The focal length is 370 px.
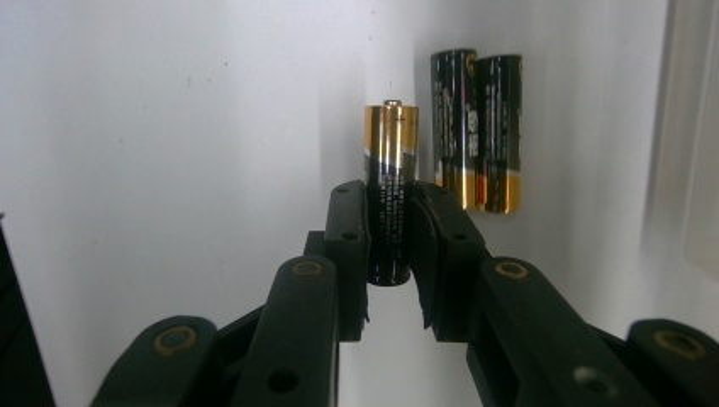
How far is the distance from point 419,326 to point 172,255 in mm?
95

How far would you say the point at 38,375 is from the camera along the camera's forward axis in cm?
13.8

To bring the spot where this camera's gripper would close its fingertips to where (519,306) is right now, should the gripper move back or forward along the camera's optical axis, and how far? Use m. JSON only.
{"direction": "back", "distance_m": 0.054}

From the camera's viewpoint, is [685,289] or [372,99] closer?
[372,99]

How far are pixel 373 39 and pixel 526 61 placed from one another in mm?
51

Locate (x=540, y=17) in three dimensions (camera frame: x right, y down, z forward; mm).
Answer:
(59, -60, 119)

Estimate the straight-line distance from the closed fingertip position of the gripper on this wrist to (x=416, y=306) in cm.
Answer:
4.4

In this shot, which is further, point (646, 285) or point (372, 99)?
point (646, 285)

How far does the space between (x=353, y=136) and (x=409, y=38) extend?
0.036 metres

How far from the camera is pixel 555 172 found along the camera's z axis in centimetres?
13.1

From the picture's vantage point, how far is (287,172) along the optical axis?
126 millimetres

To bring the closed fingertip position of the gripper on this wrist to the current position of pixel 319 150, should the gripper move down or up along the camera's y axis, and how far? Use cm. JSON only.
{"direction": "up", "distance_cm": 2.4}

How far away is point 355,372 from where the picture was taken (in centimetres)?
14.4

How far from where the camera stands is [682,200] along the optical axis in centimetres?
13.5

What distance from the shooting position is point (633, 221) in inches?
5.36

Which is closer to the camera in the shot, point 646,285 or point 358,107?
point 358,107

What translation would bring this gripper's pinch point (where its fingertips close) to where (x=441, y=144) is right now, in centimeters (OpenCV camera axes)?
(1.7, -2.5, 0.3)

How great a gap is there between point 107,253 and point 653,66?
19.9 cm

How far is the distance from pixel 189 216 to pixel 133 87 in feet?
0.147

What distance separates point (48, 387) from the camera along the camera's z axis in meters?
0.139

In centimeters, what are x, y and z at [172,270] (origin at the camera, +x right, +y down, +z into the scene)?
(-6.7, 2.4, 13.1)

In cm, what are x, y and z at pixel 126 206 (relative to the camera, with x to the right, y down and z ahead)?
(-7.9, 0.1, 12.5)

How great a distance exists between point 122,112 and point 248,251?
6.1cm

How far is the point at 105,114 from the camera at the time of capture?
11.9cm

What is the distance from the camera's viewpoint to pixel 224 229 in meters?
0.129
